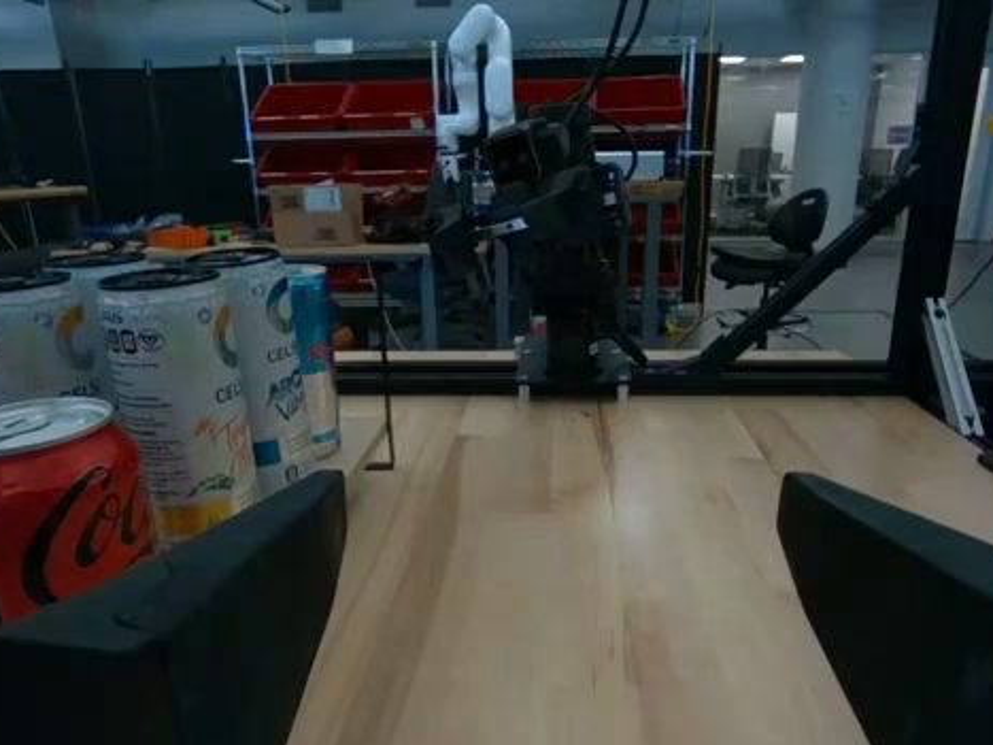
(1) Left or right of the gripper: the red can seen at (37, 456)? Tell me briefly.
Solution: Left, as far as I can tell.
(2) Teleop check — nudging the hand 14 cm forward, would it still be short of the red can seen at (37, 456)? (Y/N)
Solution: N
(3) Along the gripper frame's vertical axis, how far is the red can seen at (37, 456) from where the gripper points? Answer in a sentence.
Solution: Shift 3.8 cm down.
